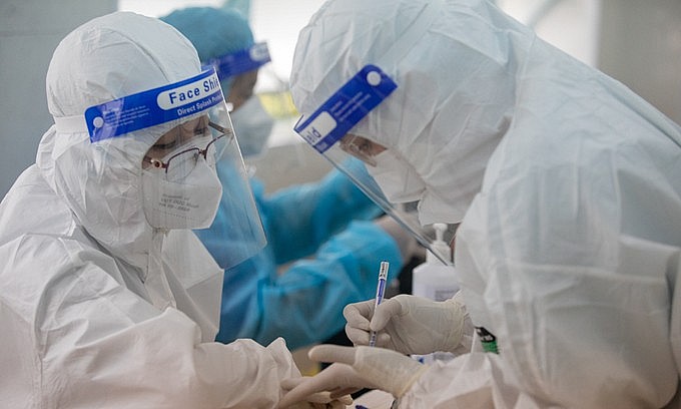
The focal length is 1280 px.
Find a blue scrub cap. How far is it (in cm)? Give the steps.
Position in the image: (212, 30)
Edges: (161, 17), (253, 41)
Size in pixels = √((253 - 161)² + (41 - 17)²) = 95 px
Real size ≈ 17.8 cm
Distance from the camera = focal length × real size / size in pixels = 1280 × 17.8 / 95 = 239.8 cm
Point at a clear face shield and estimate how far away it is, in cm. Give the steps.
Position in the image: (187, 161)
Edges: (139, 93), (253, 254)
Size in pixels = √((253 - 139)² + (254 - 93)²) = 197 px
Real size ≈ 26.5 cm
Distance from the camera = focal length × real size / size in pixels = 1280 × 26.5 / 197 = 172.2 cm
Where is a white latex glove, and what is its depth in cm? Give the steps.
Position in the image: (408, 324)
Edges: (346, 319), (463, 326)
Size in pixels = √((463 - 346)² + (326 - 319)²) = 117 px
Real size ≈ 16.2 cm
Distance from the camera = focal length × real size / size in pixels = 1280 × 16.2 / 117 = 177.2 cm
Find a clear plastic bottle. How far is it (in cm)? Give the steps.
Position in the image: (436, 282)
Edges: (432, 362), (438, 223)
Size in pixels = √((438 - 432)² + (362 - 223)²) = 139 px
Real size ≈ 21.3 cm
Distance from the camera = focal length × real size / size in pixels = 1280 × 21.3 / 139 = 196.1 cm
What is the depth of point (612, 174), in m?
1.437
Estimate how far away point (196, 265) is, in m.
1.864
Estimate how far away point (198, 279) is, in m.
1.857
